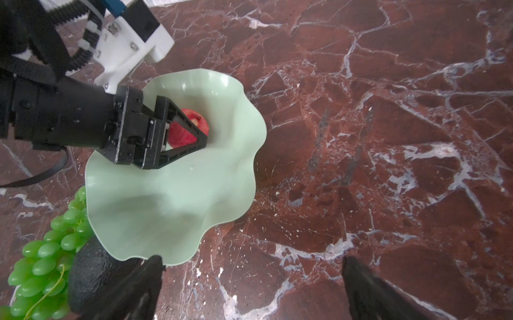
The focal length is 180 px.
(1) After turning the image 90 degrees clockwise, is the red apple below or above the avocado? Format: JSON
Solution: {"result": "below"}
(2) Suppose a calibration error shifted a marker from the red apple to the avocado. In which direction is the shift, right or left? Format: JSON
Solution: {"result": "left"}
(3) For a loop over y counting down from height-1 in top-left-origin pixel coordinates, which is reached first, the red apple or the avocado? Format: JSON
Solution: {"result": "the avocado"}
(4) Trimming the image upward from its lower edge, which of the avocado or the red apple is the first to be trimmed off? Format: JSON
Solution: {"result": "the avocado"}
